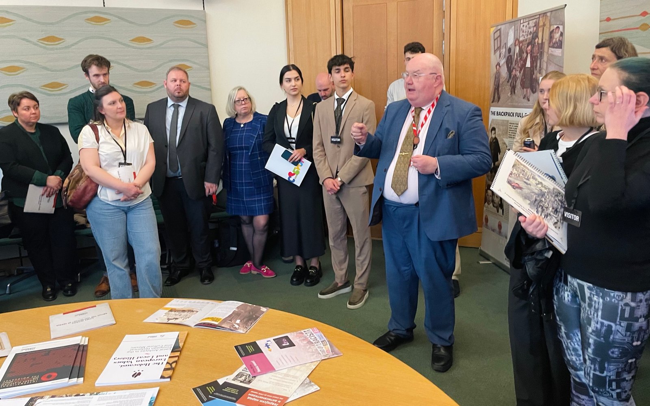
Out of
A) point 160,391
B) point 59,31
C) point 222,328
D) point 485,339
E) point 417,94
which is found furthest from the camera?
point 59,31

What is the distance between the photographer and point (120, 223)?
10.0 ft

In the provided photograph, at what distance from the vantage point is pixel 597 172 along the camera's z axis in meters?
1.43

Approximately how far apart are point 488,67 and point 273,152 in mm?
2294

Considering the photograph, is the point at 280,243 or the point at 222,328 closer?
the point at 222,328

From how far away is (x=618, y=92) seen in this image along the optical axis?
54.7 inches

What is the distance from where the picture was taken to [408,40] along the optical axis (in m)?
4.79

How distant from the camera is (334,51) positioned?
5.05 metres

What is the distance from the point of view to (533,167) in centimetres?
167

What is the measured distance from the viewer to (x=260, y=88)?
547 centimetres

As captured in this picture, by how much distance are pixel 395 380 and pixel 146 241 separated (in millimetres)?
2304

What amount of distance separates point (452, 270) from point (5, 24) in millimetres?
4731

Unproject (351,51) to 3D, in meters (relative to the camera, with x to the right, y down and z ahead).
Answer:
(0.29, -1.64, 5.05)

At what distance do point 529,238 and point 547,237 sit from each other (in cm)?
16

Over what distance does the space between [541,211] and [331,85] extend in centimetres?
292

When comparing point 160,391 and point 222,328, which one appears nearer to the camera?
point 160,391

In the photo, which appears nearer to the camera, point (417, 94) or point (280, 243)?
point (417, 94)

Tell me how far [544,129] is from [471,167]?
1.15 metres

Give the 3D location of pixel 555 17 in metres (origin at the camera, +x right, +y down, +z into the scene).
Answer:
(1.67, -1.34, 3.38)

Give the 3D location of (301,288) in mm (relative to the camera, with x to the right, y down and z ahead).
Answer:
(-198, 711, 3896)

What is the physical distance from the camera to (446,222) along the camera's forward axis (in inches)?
93.7

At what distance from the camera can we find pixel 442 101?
7.96ft

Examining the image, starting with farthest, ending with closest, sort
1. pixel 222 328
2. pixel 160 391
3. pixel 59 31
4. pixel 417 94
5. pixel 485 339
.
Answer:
1. pixel 59 31
2. pixel 485 339
3. pixel 417 94
4. pixel 222 328
5. pixel 160 391
